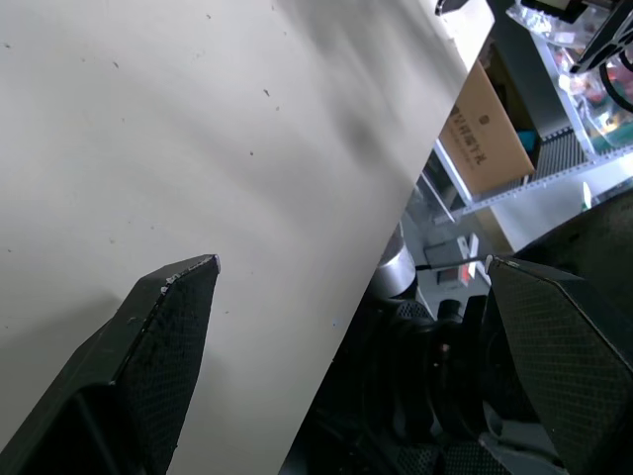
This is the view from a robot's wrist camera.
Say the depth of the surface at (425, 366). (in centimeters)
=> ~23.8 cm
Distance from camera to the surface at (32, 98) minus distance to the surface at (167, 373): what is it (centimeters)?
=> ~2.4 cm
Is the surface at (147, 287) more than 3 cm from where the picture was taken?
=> yes
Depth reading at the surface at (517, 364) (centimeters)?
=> ~9.0 cm
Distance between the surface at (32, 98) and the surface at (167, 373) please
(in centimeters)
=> ~7.8 cm
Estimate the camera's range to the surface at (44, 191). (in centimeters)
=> ~9.2 cm
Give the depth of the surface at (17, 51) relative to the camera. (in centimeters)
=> ~9.6 cm
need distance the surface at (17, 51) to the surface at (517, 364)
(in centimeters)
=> ~14.3 cm
